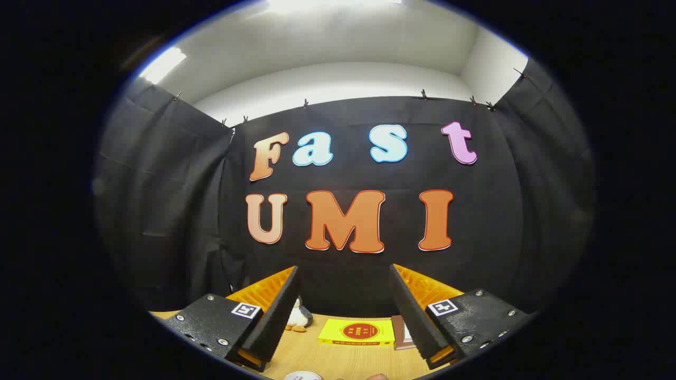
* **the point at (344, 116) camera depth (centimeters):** 87.3
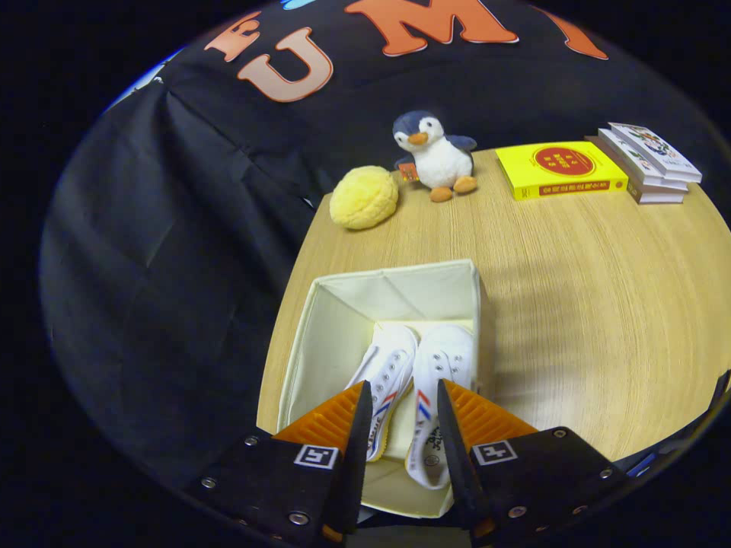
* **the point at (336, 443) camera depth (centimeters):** 7.7
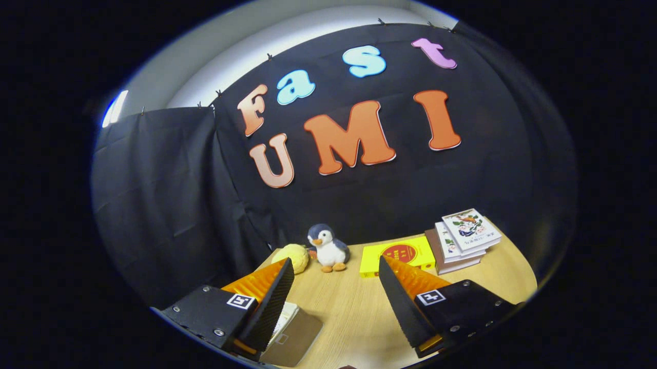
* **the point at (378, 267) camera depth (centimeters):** 48.9
